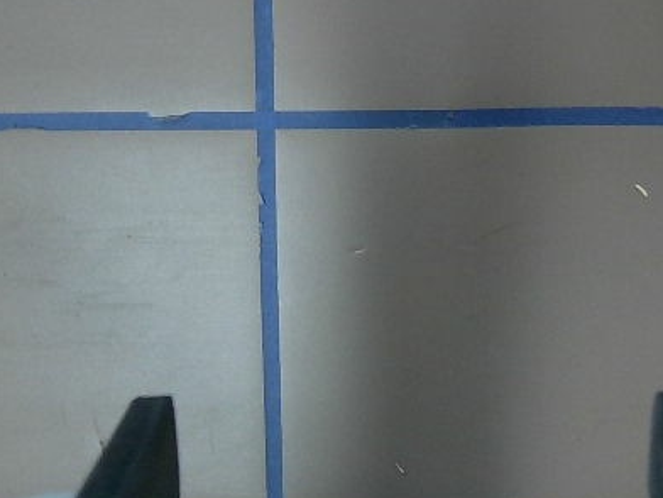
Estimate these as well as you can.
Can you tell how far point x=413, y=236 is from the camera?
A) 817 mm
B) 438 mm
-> B
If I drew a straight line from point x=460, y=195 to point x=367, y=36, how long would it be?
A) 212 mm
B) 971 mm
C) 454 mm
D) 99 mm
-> D
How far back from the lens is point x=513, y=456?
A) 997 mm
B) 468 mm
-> B
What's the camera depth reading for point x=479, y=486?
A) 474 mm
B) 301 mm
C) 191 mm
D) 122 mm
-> A
